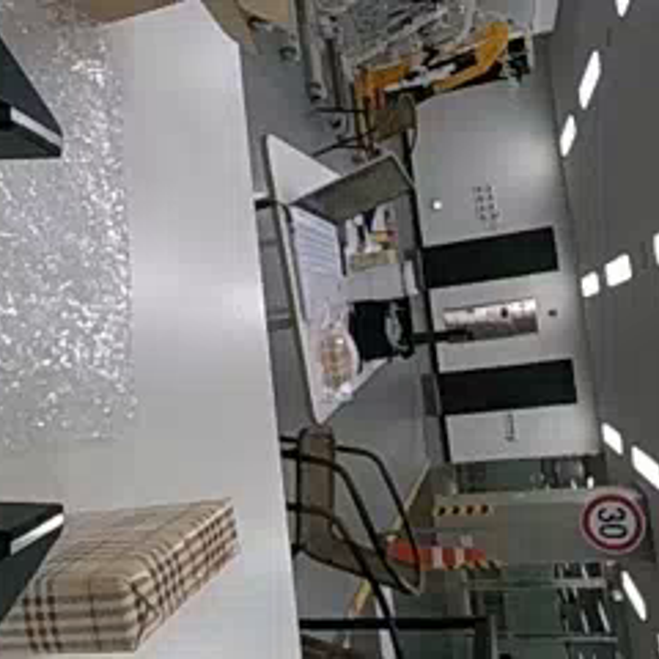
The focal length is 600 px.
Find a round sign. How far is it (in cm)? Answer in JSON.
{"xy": [613, 523], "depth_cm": 450.8}
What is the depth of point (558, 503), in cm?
760.8
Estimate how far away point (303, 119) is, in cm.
425.5
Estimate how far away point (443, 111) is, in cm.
984.5
